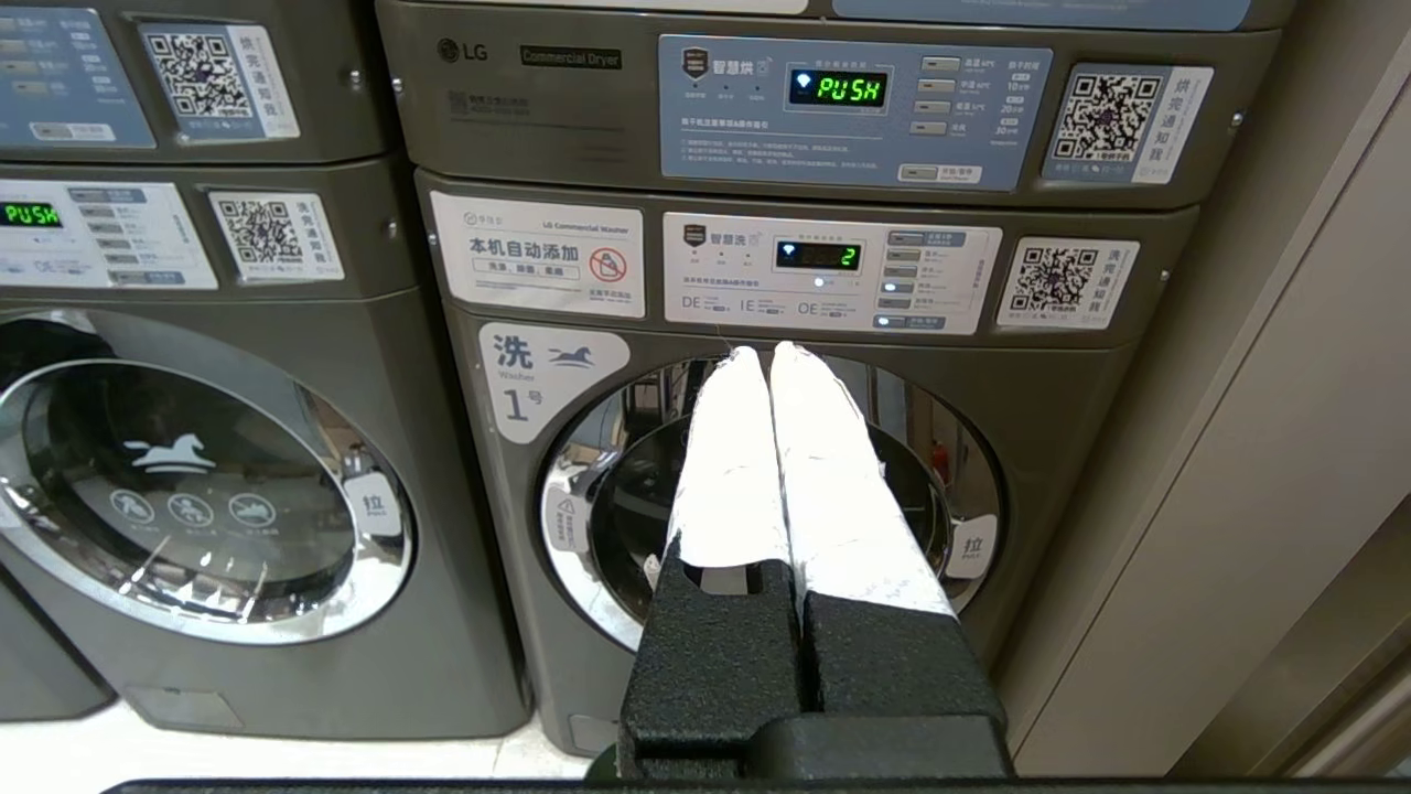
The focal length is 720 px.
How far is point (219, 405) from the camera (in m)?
0.79
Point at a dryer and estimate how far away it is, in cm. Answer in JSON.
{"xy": [247, 547], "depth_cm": 93.1}
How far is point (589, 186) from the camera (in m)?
0.59
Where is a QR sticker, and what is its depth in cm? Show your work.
Location: (277, 229)
Opposite edges: (225, 236), (332, 235)
Size in pixels = √((332 - 225)² + (236 - 235)²) = 107 px
True size ≈ 9.7 cm
Distance from the camera = focal length · true size / size in pixels = 720 · 9.7 / 107 = 65.3 cm
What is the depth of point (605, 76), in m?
0.54
